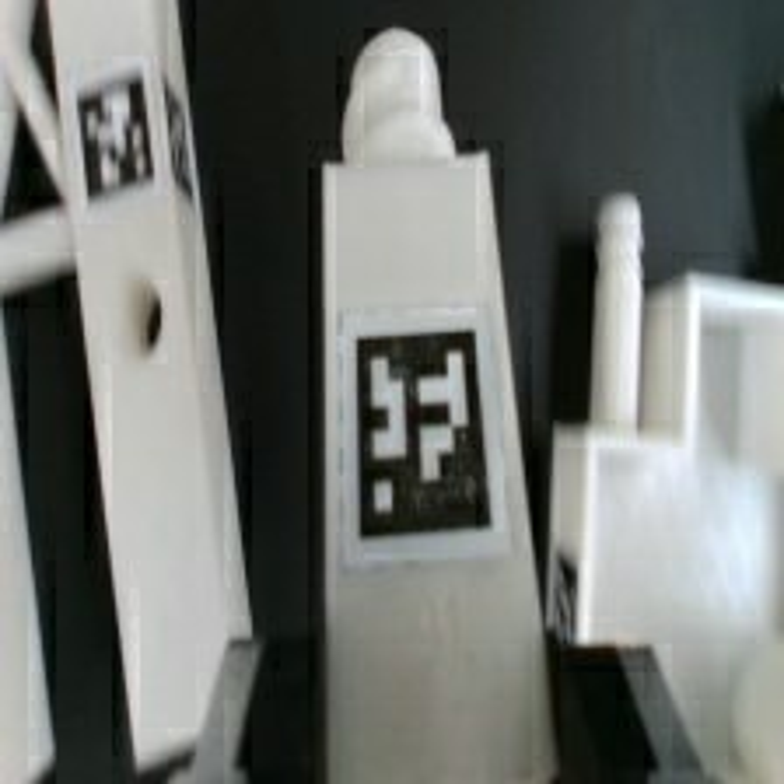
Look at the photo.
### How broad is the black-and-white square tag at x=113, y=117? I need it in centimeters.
2.0 cm

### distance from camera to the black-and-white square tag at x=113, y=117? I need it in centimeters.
16.5 cm

